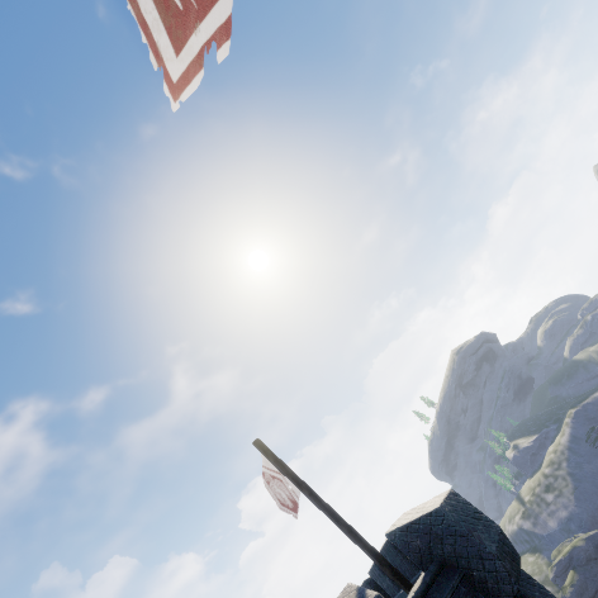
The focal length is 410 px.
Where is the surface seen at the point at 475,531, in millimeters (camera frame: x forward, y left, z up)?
(6997, -3321, -4377)

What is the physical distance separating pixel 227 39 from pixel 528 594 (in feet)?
29.8

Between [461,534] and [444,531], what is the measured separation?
0.32 meters

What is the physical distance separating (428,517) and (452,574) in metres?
1.01

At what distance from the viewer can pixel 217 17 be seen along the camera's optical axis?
297 centimetres

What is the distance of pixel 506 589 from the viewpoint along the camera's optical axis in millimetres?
6432

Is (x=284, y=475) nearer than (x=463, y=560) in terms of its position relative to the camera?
No

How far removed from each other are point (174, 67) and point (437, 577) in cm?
855

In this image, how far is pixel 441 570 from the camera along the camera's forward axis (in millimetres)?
6967

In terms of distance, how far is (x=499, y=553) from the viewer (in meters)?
6.77

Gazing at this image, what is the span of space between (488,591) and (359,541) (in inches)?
106

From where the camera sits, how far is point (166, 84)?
142 inches

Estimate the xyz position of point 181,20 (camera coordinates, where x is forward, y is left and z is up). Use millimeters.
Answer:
(3234, 836, 2004)

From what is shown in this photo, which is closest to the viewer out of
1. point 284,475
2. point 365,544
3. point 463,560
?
point 463,560

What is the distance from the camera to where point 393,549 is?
9.20 metres

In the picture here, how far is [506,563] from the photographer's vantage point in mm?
6671

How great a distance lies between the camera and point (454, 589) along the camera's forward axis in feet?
21.7

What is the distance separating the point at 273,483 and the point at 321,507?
7.77 ft

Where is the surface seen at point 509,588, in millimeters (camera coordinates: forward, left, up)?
(6408, -3696, -5079)

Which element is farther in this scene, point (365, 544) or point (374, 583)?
point (374, 583)

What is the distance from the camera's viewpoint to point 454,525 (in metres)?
7.04

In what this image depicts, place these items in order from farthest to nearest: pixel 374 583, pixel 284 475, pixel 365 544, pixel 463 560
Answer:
pixel 374 583 > pixel 284 475 > pixel 365 544 > pixel 463 560

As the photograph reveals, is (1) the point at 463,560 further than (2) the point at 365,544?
No
